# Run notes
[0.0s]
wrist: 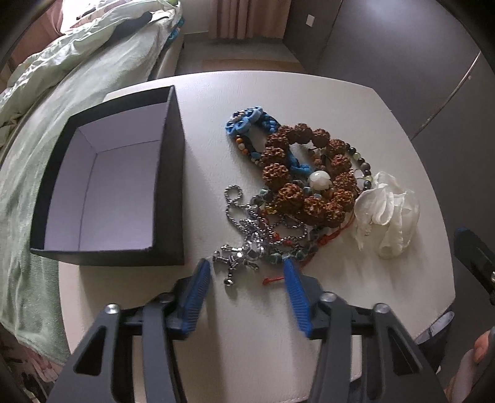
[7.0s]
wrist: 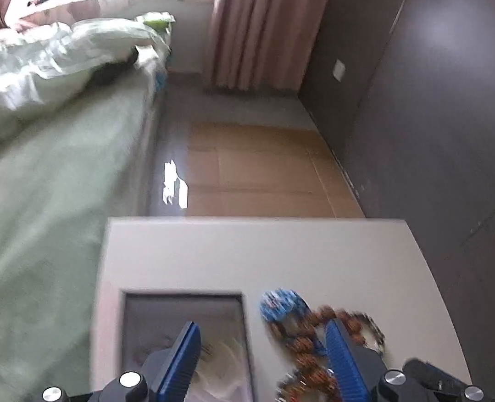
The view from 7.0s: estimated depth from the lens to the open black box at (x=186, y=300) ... 22 cm.
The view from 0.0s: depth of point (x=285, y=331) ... 11 cm.
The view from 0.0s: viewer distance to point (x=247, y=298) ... 12 cm.
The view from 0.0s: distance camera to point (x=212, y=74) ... 20 cm.
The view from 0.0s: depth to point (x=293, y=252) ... 13 cm.
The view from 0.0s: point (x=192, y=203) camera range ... 14 cm.
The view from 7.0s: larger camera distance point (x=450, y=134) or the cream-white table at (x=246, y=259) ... Point (x=450, y=134).
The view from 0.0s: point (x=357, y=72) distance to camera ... 57 cm.
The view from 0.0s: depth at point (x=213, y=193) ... 14 cm.
